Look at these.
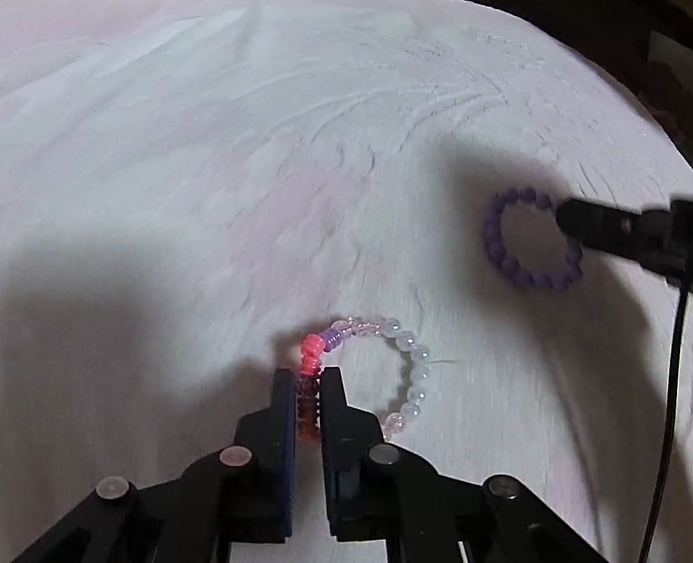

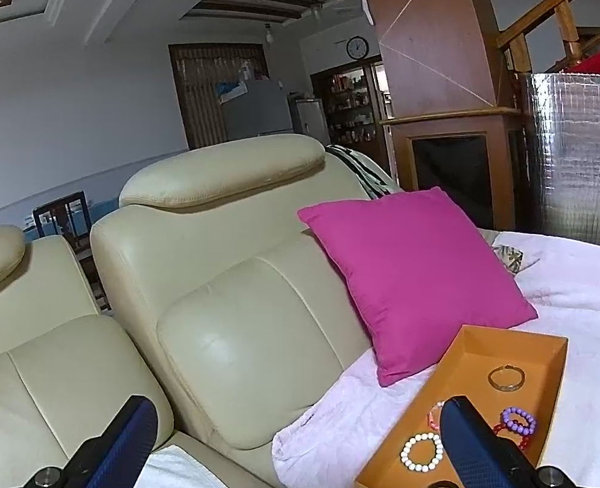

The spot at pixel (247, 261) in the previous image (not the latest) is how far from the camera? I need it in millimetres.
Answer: 162 mm, roughly.
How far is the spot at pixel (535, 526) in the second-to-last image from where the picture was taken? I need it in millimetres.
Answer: Depth: 56 mm.
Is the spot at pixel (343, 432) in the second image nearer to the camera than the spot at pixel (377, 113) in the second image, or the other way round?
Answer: Looks like the spot at pixel (343, 432) in the second image.
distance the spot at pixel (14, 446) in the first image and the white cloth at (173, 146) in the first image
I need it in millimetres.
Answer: I get 169 mm.
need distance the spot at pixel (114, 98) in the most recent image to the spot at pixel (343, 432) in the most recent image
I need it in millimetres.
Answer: Close to 4094 mm.
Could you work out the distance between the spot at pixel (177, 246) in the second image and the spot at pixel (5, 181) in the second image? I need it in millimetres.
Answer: It's about 3329 mm.
